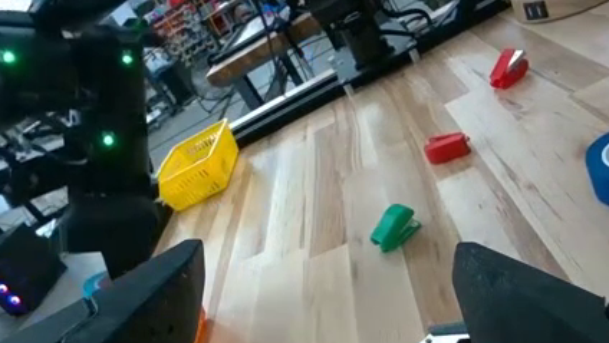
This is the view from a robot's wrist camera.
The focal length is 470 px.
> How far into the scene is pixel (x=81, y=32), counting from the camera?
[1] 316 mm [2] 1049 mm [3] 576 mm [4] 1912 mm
1
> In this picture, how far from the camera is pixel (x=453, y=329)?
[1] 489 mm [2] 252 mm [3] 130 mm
2
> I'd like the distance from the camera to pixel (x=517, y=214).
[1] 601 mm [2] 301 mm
2
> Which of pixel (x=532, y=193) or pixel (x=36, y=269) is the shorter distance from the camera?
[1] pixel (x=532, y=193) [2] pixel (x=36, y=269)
1
